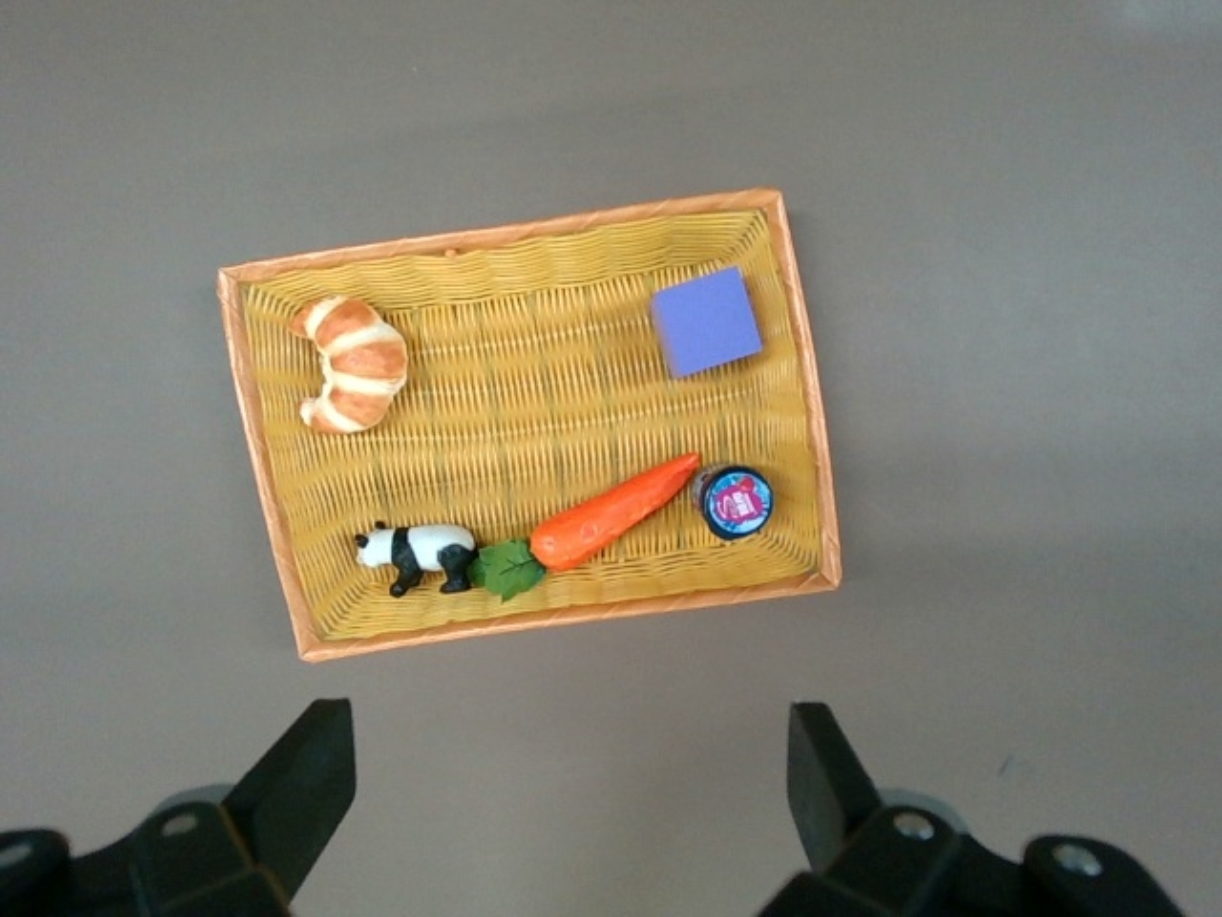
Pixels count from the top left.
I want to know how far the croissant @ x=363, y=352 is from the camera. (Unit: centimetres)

52.1 cm.

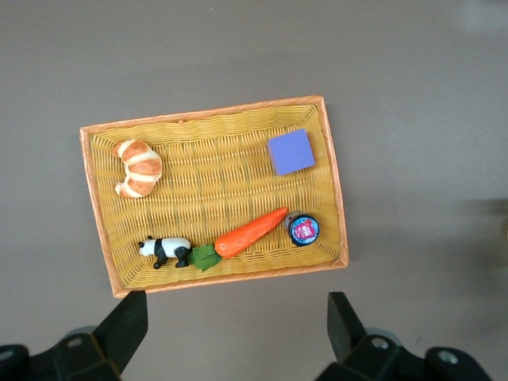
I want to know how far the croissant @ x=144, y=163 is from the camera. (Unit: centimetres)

50.1 cm.

